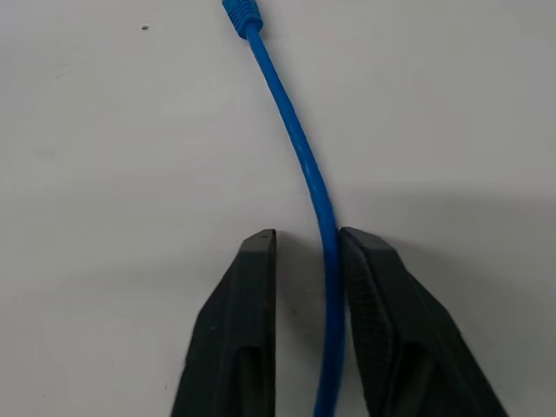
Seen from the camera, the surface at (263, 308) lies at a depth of 2.5 inches.
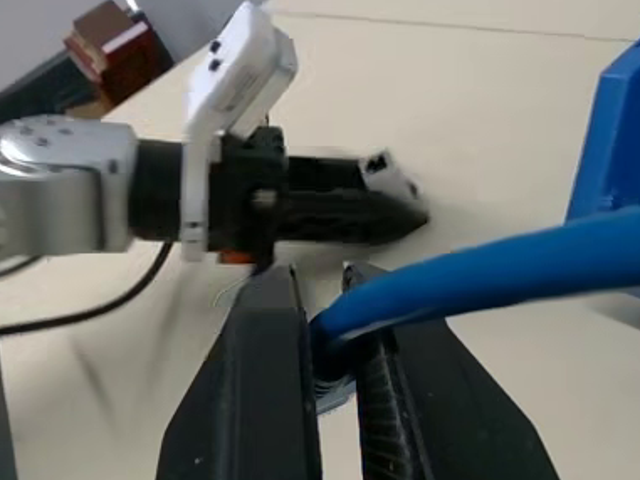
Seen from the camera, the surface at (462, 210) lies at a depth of 12.4 inches.
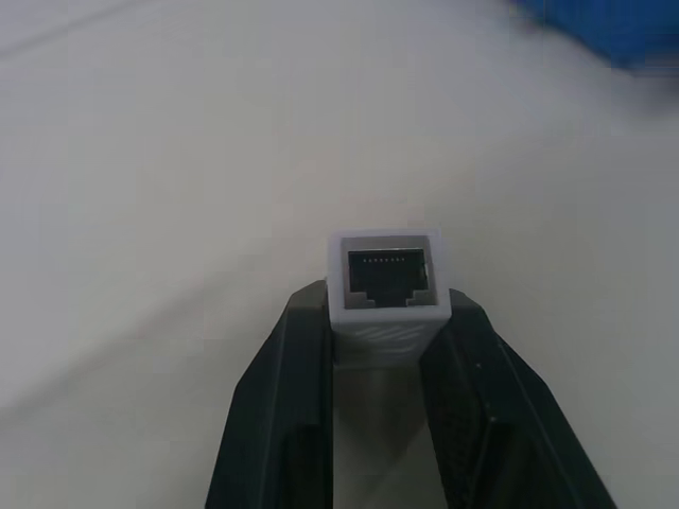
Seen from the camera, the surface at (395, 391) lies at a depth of 3.5 inches.
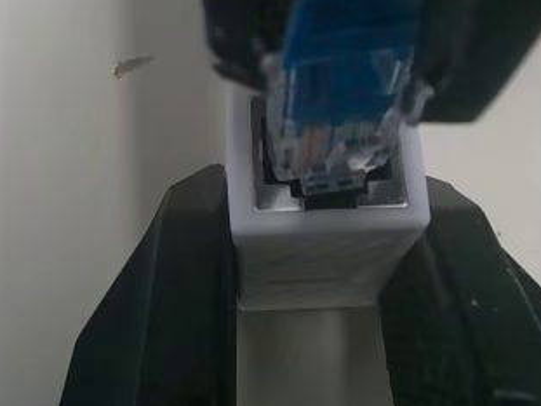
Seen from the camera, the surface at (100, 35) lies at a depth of 4.4 inches.
